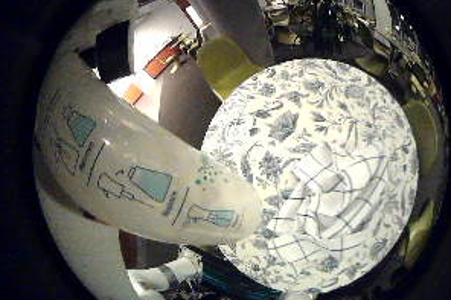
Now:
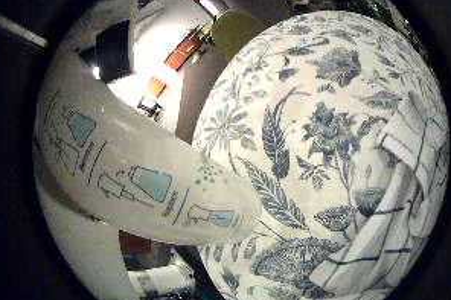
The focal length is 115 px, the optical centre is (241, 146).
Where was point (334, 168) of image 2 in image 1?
[270, 180]
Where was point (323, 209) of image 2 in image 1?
[267, 196]
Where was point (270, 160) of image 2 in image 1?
[244, 177]
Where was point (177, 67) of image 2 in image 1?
[155, 75]
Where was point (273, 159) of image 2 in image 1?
[245, 176]
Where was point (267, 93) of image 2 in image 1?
[242, 142]
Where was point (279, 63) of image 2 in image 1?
[250, 122]
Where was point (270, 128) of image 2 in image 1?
[244, 162]
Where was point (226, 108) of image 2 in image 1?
[219, 148]
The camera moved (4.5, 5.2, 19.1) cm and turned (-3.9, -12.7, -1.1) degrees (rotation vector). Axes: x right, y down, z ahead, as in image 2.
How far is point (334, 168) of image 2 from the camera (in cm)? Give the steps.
Same point in image 1: (270, 180)
Lens distortion: too large to triangulate
Depth ≈ 10.5 cm
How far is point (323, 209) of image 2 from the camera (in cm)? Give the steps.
Same point in image 1: (267, 196)
Lens distortion: too large to triangulate
Depth ≈ 9.8 cm
